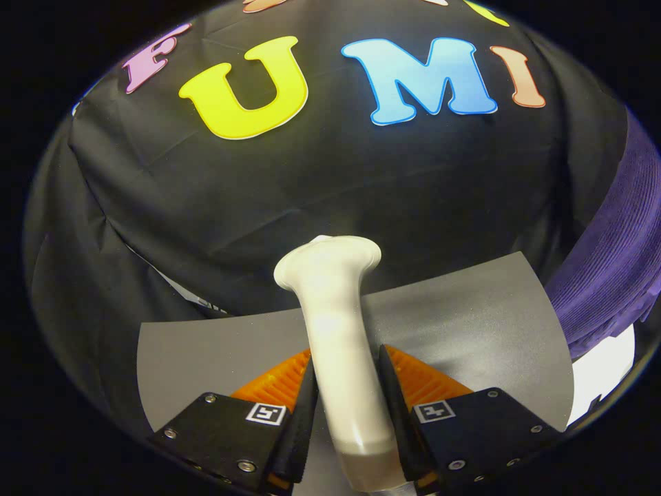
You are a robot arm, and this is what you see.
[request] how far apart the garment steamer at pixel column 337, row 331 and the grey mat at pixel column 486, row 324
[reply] 4.6 inches.
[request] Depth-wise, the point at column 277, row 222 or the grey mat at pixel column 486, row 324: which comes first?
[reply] The grey mat at pixel column 486, row 324.
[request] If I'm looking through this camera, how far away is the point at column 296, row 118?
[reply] 17.5 inches.
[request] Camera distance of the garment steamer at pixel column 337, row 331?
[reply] 5.2 inches.
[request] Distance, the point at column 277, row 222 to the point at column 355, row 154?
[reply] 11.9 inches.
